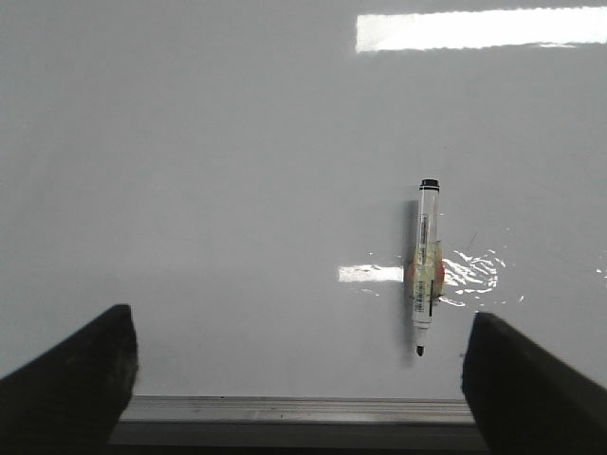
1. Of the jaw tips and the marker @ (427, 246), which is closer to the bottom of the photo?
the jaw tips
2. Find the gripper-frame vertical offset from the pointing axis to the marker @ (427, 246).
down 8.4 cm
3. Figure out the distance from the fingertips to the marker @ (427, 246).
26.6 cm
